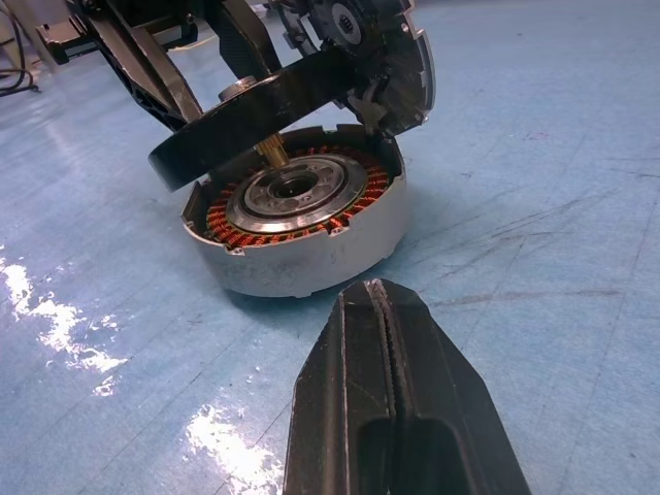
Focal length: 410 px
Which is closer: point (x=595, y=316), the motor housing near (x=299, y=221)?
Point (x=595, y=316)
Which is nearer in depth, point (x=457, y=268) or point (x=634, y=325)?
Point (x=634, y=325)
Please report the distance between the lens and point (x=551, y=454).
~10.0 centimetres
